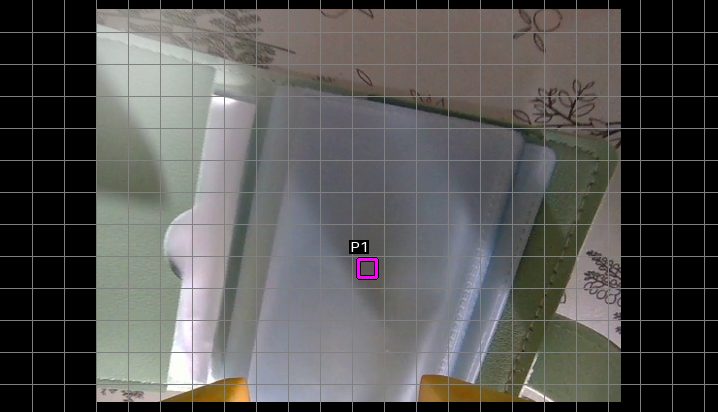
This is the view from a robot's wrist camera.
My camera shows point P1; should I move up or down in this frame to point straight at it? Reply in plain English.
In my own camera frame, to point at point P1 I have to go up.
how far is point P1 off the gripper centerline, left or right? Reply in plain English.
The lateral move that lines the hand up with point P1 is 0.3 inches to the right.
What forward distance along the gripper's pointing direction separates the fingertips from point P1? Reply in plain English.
The axial distance from the jaws to point P1 is 0.7 inches.
